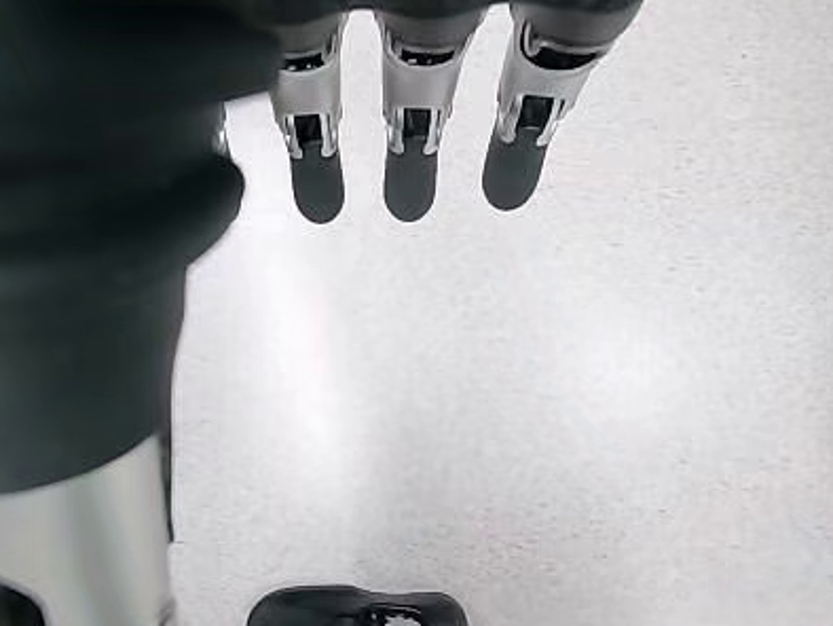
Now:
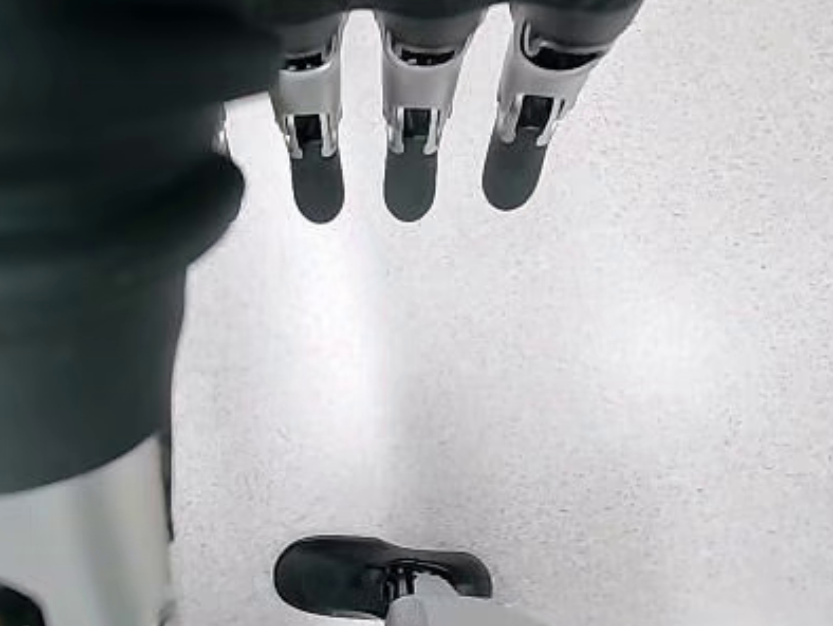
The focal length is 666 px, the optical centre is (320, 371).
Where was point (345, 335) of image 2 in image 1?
[303, 381]
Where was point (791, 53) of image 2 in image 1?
[706, 87]
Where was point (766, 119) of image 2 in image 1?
[688, 150]
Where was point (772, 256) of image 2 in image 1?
[707, 278]
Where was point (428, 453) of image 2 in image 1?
[393, 494]
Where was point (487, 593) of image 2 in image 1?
out of view
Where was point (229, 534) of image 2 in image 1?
[197, 592]
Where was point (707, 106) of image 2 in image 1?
[632, 141]
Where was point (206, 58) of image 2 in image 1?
on the gripper
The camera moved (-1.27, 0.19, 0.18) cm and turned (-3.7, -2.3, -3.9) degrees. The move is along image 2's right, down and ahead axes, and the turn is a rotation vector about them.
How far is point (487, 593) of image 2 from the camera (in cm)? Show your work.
Same point in image 1: out of view, so can't triangulate
Estimated depth: about 53.9 cm
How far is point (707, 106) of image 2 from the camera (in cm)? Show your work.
Same point in image 1: (632, 141)
Lens distortion: small
Without the rotation = (632, 141) rotated by (3.7, 2.3, 3.9) degrees = (691, 110)
Shift in x = 691 - 707 = -16 px
Pixels from centre = 691 - 320 = 371 px
Depth = (focal length * move right - pixels from centre * move ahead) / shift = (666 * (-1.27) - 371 * 0.18) / (-16) = (-845.82 - 66.78) / (-16) = -912.6 / (-16) = 57.0 cm
